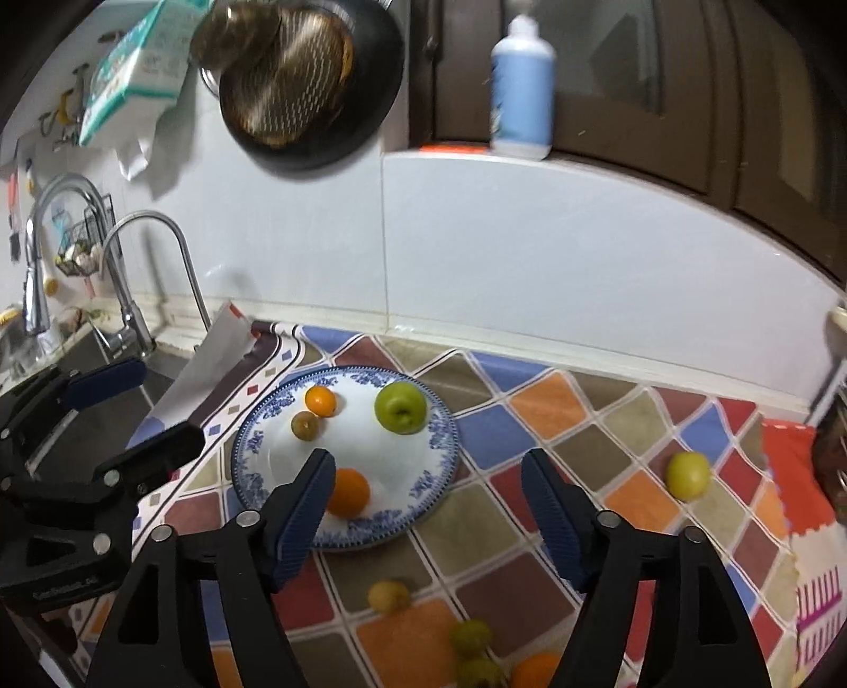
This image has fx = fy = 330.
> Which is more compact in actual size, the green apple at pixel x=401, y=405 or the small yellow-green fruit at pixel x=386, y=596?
The small yellow-green fruit
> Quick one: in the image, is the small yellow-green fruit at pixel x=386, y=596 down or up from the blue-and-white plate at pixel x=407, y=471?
Down
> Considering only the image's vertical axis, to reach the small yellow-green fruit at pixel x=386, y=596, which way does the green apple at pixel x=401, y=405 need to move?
Down
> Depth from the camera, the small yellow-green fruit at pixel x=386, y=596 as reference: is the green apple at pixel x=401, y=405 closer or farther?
Farther
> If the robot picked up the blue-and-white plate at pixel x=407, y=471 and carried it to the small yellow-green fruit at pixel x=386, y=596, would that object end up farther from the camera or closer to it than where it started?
Closer
